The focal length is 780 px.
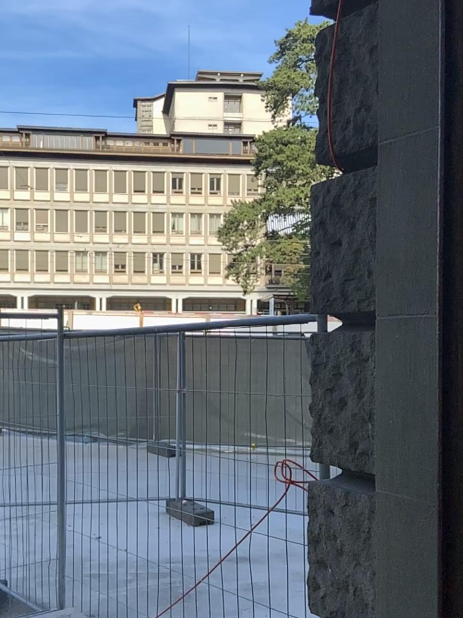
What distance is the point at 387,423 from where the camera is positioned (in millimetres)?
2306

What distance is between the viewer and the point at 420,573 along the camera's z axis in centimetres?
212

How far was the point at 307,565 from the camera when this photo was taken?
8.62 ft

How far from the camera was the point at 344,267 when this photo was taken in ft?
8.13

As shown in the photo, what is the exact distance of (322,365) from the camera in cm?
260

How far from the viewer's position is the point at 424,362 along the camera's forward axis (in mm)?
2140

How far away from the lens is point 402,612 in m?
2.19

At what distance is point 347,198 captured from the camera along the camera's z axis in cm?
244

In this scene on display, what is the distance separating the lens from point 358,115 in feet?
7.89
